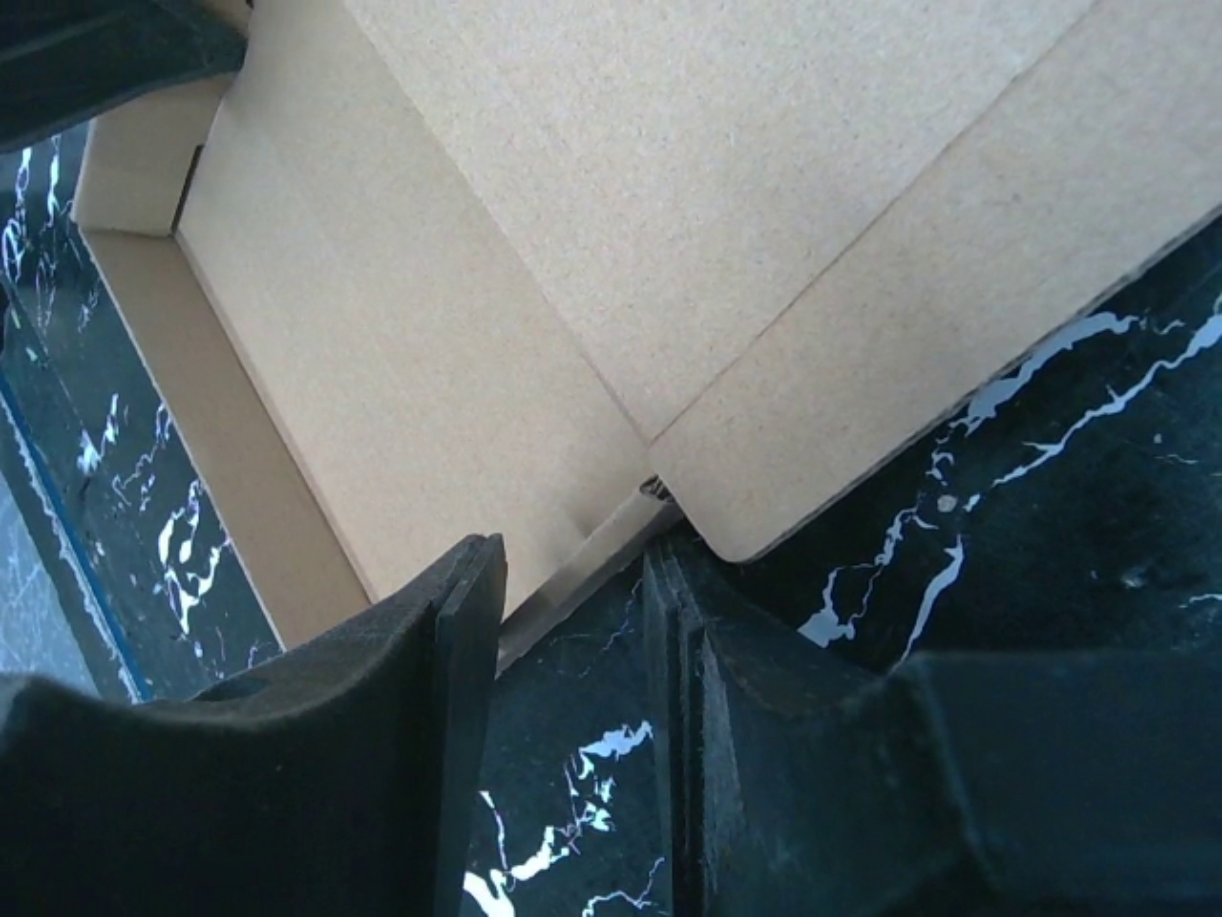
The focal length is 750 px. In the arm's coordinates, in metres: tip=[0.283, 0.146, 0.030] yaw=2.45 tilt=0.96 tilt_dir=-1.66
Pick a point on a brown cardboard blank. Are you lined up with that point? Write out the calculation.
Brown cardboard blank: at (443, 411)
Going straight down, the gripper lands at: (571, 550)
Gap right in the image ≈ -0.054 m
Gap up in the image ≈ 0.024 m
Image right, in the arm's axes = (cos(yaw), sin(yaw)) = (cos(2.45), sin(2.45)) = (-0.770, 0.638)
Image up, in the arm's axes = (-sin(yaw), cos(yaw)) = (-0.638, -0.770)
Move = gap right × image right + gap up × image up = -0.054 × (-0.770, 0.638) + 0.024 × (-0.638, -0.770) = (0.026, -0.053) m
Goal = tip + move = (0.283, 0.146) + (0.026, -0.053) = (0.309, 0.093) m
Length of the move = √(0.026² + (-0.053)²) = 0.059 m
Lined up (within 0.02 m)? 0.059 ≥ 0.02, so no
